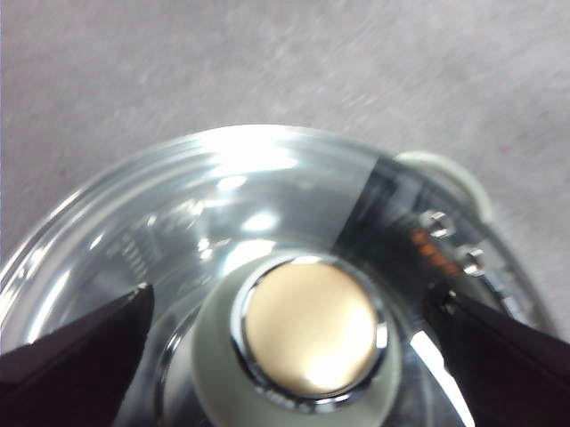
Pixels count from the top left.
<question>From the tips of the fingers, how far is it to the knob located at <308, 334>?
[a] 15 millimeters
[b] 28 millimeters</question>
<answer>[a]</answer>
